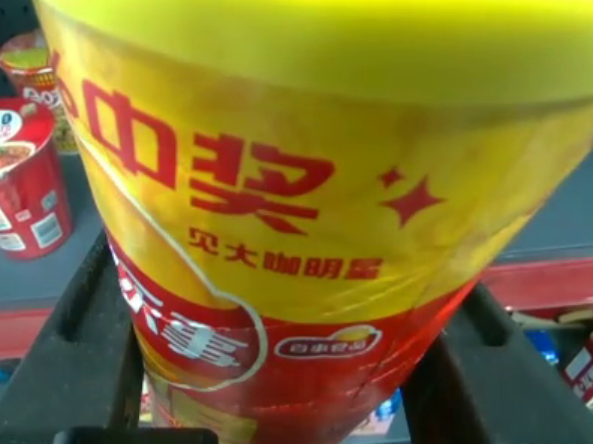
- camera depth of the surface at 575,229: 44.6 cm
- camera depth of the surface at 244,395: 7.9 cm
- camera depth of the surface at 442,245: 5.7 cm
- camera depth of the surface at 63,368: 7.3 cm
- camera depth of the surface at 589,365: 74.6 cm
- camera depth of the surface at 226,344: 6.9 cm
